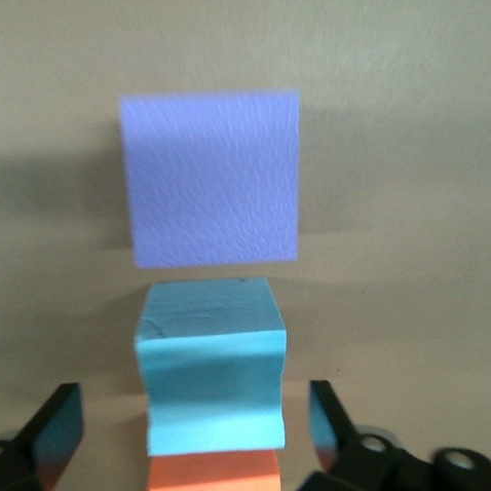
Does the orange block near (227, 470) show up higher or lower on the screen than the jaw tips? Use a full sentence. In the shot, the orange block near (227, 470) appears lower than the jaw tips.
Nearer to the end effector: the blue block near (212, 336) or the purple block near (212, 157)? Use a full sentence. Relative to the fingertips, the closer of the purple block near (212, 157) and the blue block near (212, 336) is the blue block.
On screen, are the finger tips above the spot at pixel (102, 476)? Yes.
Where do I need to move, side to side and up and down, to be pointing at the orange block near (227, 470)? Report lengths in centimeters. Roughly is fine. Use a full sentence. Along its own axes, the gripper should go toward the orange block near (227, 470) by 1 cm to the right and 5 cm down.
